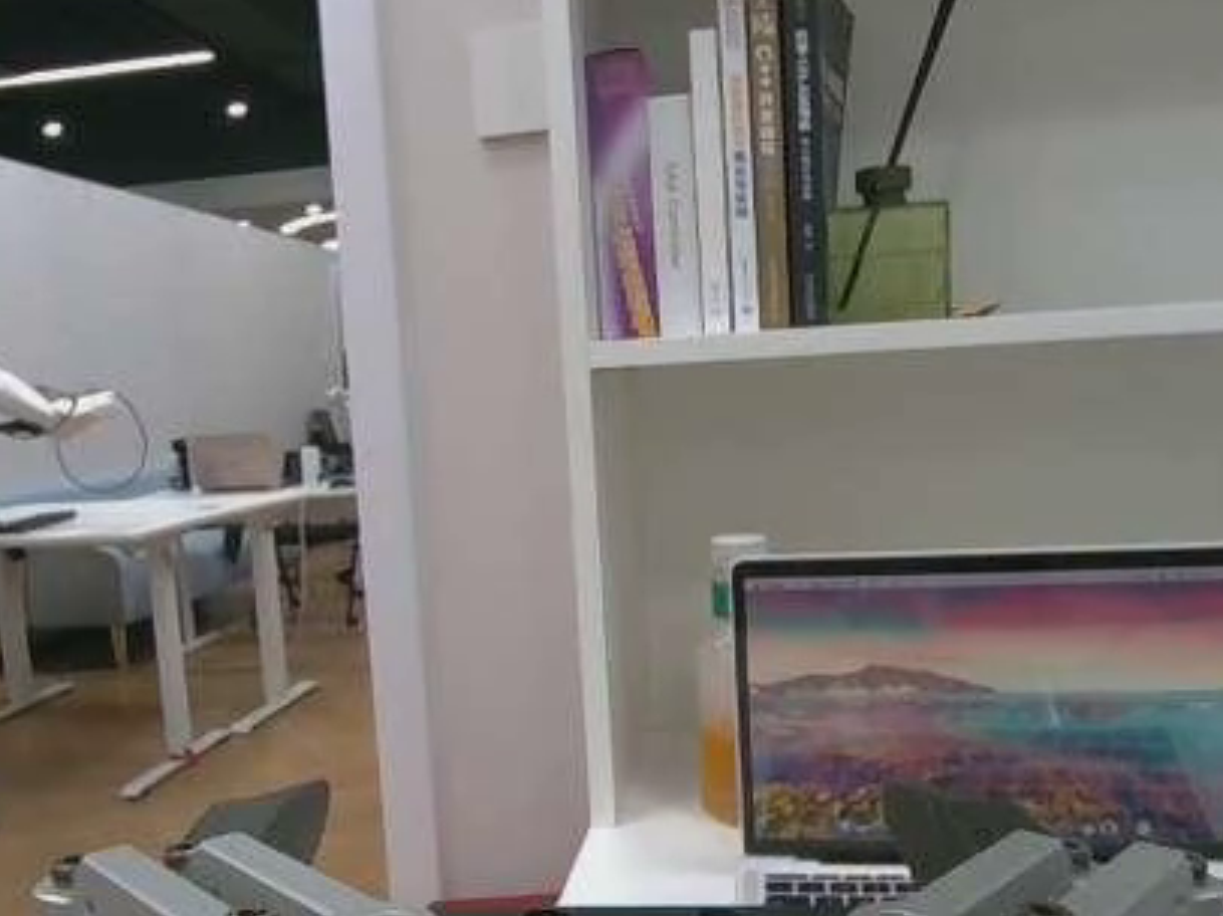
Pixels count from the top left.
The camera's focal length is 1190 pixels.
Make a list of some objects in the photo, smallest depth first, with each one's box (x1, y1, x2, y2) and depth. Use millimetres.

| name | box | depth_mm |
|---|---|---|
| book | [690, 27, 732, 334] | 826 |
| book | [648, 93, 702, 337] | 838 |
| orange juice bottle | [699, 533, 768, 826] | 839 |
| book | [584, 48, 657, 337] | 841 |
| green box | [828, 202, 952, 322] | 873 |

